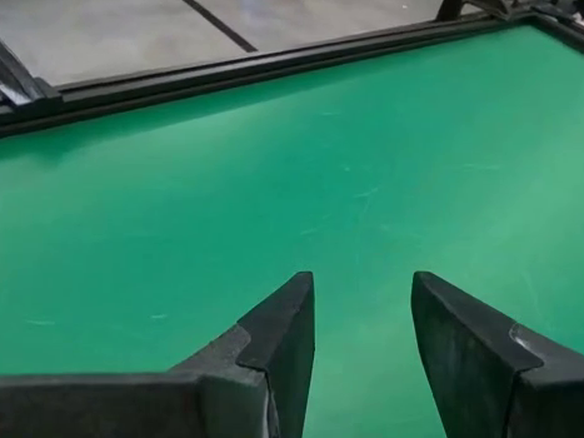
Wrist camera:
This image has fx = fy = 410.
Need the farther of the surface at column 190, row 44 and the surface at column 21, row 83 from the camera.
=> surface at column 190, row 44
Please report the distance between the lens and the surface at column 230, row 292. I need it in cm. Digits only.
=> 21.6
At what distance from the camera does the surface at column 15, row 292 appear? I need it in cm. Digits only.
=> 20.0
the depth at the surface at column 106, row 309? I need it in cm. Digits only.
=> 20.0
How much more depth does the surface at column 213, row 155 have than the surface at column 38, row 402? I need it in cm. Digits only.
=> 24.9
